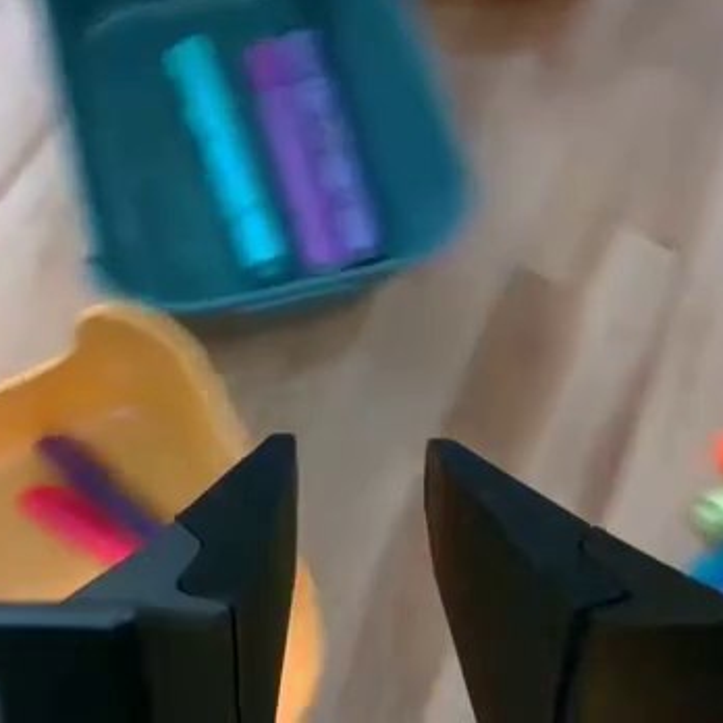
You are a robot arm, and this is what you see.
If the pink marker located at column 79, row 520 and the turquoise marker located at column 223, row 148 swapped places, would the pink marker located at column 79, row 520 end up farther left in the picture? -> No.
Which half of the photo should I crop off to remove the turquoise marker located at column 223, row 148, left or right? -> Left.
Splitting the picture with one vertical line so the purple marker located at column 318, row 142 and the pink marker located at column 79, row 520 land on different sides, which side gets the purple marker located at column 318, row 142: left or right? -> Right.
